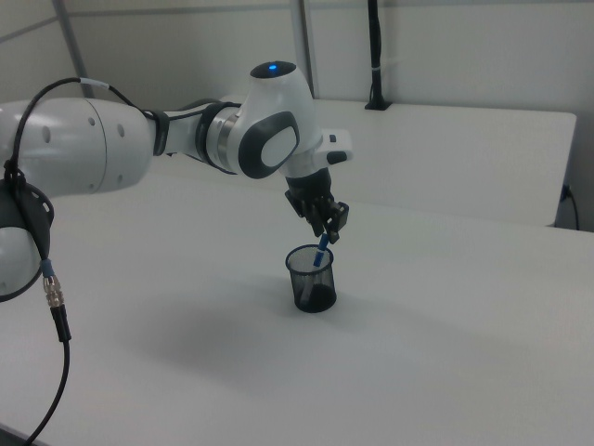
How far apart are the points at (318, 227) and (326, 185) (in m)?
0.134
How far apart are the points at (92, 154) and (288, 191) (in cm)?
47.3
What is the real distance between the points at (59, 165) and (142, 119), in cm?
11.5
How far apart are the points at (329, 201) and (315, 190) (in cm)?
4.0
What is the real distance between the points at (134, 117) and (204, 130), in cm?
19.4
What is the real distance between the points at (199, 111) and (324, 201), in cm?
26.0
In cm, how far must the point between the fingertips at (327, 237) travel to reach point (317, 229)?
2.4
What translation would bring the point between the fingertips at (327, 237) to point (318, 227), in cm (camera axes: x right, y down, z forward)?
-1.6, -1.9, 0.1
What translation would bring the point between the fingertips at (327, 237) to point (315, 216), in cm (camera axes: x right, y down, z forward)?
-2.3, -4.0, -1.6
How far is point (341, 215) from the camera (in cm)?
96.0
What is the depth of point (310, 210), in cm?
102.2
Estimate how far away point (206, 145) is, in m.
0.835
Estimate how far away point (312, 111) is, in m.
0.863
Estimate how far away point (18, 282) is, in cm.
53.6
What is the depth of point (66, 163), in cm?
59.2
